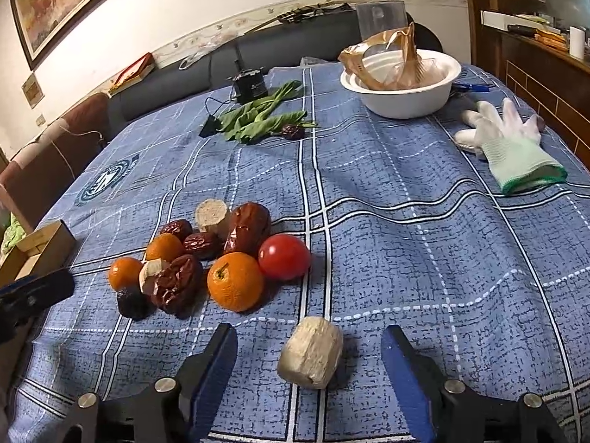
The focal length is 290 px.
How far off is the dark plum at (133, 302) from the white glove at (511, 143)? (Unit: cm) A rough figure will do.
Taking depth into account, the white glove and the dark plum are 33 centimeters apart.
Please work out how wide the red tomato is. (Unit: cm) A rough figure will do.
The physical width of the red tomato comes out to 3 centimeters.
